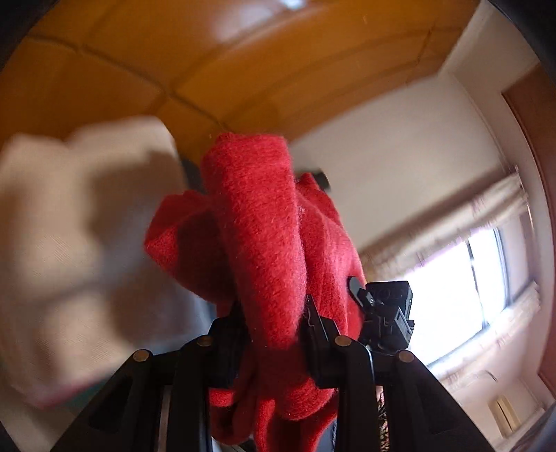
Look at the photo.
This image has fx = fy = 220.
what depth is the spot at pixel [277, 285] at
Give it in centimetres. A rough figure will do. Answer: 8 centimetres
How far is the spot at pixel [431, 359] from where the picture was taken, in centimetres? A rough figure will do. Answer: 144 centimetres
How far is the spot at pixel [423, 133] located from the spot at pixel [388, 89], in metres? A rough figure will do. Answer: 0.45 metres
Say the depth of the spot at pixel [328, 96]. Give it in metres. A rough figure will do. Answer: 1.07 metres
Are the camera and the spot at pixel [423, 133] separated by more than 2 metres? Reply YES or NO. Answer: NO
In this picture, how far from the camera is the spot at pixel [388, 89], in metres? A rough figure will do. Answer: 1.25 metres
